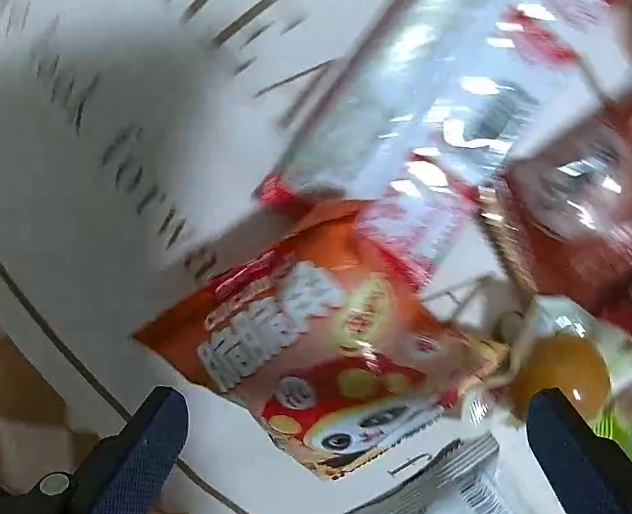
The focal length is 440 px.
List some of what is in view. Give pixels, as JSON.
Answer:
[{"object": "orange snack bag", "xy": [331, 355]}]

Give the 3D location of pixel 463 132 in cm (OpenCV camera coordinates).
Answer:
(5.8, -5.0, 16.1)

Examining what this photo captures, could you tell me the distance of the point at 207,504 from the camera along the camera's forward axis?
0.209m

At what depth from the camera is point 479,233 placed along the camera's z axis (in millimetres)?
172

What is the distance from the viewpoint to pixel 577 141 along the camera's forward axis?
15.9cm

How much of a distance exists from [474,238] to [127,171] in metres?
0.148

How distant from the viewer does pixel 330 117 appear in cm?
16.1

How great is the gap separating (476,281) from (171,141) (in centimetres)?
14.0

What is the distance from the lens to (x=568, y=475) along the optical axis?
0.073 m

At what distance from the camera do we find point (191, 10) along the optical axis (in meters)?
0.152

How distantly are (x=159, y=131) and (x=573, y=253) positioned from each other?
0.605ft

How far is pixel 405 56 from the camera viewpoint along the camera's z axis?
154 millimetres

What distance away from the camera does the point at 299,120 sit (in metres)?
0.163

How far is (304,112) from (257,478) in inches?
6.94

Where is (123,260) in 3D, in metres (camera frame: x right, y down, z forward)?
(-0.085, 0.001, 0.179)

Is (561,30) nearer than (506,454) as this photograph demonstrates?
Yes
